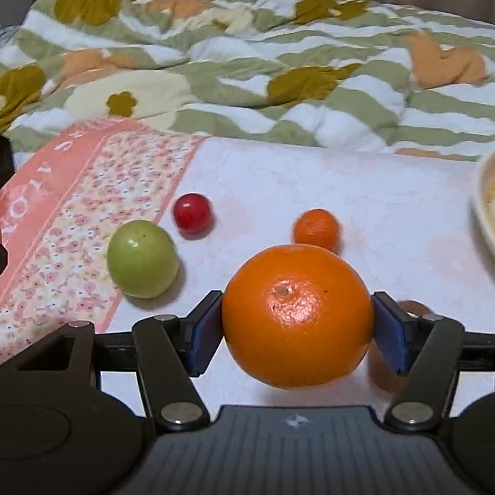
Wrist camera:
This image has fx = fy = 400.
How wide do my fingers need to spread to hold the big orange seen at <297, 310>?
around 4.9cm
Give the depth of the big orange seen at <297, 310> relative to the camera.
around 11.4cm
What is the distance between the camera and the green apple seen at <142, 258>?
around 24.4cm
